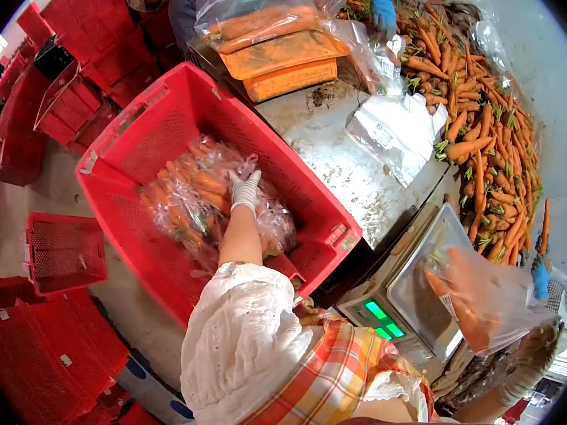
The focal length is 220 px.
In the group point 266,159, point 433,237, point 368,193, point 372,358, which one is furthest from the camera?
point 266,159

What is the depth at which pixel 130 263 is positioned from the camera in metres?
0.369

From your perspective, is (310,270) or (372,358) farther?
(310,270)

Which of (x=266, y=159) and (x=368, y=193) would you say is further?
(x=266, y=159)

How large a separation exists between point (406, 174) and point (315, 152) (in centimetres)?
24.0

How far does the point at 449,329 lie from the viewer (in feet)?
1.168

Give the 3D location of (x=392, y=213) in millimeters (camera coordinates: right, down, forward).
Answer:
(263, 3, 478)

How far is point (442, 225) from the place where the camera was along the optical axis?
371mm

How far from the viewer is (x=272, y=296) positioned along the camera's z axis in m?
0.241

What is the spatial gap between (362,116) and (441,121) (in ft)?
0.951

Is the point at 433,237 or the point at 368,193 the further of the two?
the point at 368,193

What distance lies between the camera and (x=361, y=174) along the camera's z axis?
1.561 feet

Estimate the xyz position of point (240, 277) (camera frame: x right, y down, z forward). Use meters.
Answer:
(-0.054, 0.082, 0.261)

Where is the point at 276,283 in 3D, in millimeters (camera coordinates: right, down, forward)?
(-10, 104, 307)

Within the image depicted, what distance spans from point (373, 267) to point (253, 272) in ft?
1.039

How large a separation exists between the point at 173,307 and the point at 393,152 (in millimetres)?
607

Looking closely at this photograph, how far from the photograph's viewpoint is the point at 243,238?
0.379 metres

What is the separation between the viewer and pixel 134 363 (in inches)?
34.01

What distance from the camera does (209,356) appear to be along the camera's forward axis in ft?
0.487

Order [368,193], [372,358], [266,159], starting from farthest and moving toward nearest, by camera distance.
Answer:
[266,159]
[368,193]
[372,358]

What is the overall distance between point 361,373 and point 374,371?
0.101 ft

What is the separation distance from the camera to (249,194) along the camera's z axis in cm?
50.4

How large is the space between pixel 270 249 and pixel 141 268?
1.214ft
